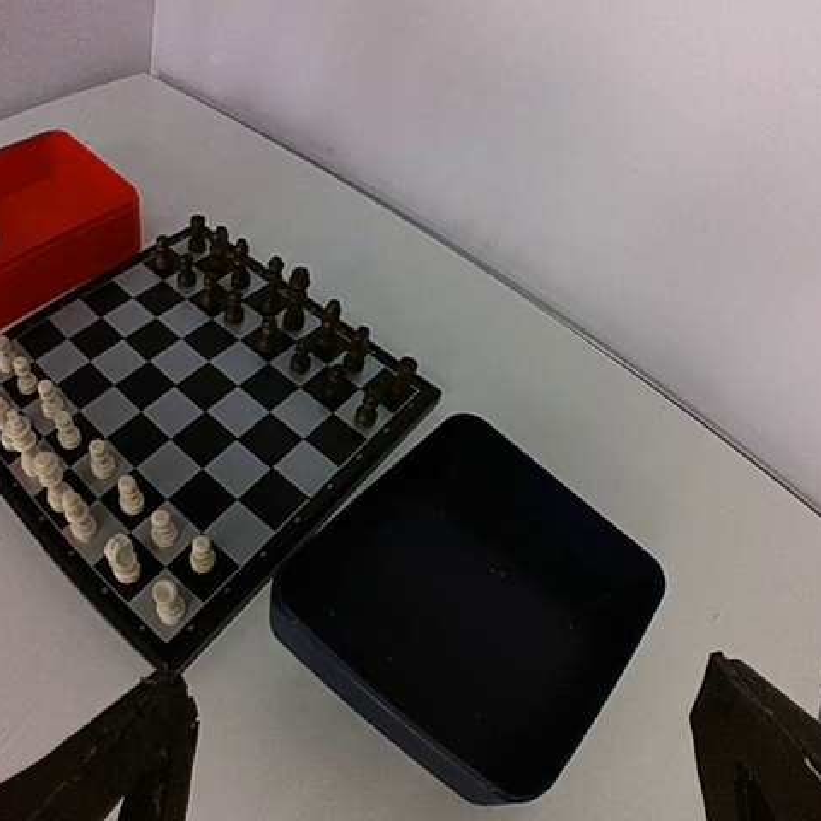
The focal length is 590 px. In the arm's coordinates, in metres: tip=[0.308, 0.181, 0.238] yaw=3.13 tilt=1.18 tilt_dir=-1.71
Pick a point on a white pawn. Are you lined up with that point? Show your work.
White pawn: pixel (165, 534)
Spot straight below the gripper: (317, 784)
Offset right in the picture ≈ -0.102 m
Offset up in the picture ≈ 0.125 m
Picture right, in the arm's axes = (cos(yaw), sin(yaw)) = (cos(3.13), sin(3.13)) = (-1.000, 0.012)
Picture up, in the arm's axes = (-sin(yaw), cos(yaw)) = (-0.012, -1.000)
Move = offset right × picture right + offset up × picture up = -0.102 × (-1.000, 0.012) + 0.125 × (-0.012, -1.000) = (0.100, -0.126) m
Goal = tip + move = (0.308, 0.181) + (0.100, -0.126) = (0.408, 0.055) m
Length of the move = √(0.100² + (-0.126)²) = 0.161 m
Lined up (within 0.02 m)? 0.161 ≥ 0.02, so no
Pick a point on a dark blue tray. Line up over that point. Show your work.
Dark blue tray: pixel (469, 602)
Spot straight below the gripper: (317, 784)
Offset right in the picture ≈ 0.090 m
Offset up in the picture ≈ 0.121 m
Picture right, in the arm's axes = (cos(yaw), sin(yaw)) = (cos(3.13), sin(3.13)) = (-1.000, 0.012)
Picture up, in the arm's axes = (-sin(yaw), cos(yaw)) = (-0.012, -1.000)
Move = offset right × picture right + offset up × picture up = 0.090 × (-1.000, 0.012) + 0.121 × (-0.012, -1.000) = (-0.091, -0.120) m
Goal = tip + move = (0.308, 0.181) + (-0.091, -0.120) = (0.217, 0.061) m
Length of the move = √((-0.091)² + (-0.120)²) = 0.151 m
Lined up before moving (within 0.02 m)? 0.151 ≥ 0.02, so no
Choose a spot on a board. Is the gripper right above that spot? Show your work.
Board: pixel (238, 443)
Spot straight below the gripper: (317, 784)
Offset right in the picture ≈ -0.073 m
Offset up in the picture ≈ 0.204 m
Picture right, in the arm's axes = (cos(yaw), sin(yaw)) = (cos(3.13), sin(3.13)) = (-1.000, 0.012)
Picture up, in the arm's axes = (-sin(yaw), cos(yaw)) = (-0.012, -1.000)
Move = offset right × picture right + offset up × picture up = -0.073 × (-1.000, 0.012) + 0.204 × (-0.012, -1.000) = (0.071, -0.205) m
Goal = tip + move = (0.308, 0.181) + (0.071, -0.205) = (0.379, -0.024) m
Length of the move = √(0.071² + (-0.205)²) = 0.217 m
Lined up (within 0.02 m)? 0.217 ≥ 0.02, so no
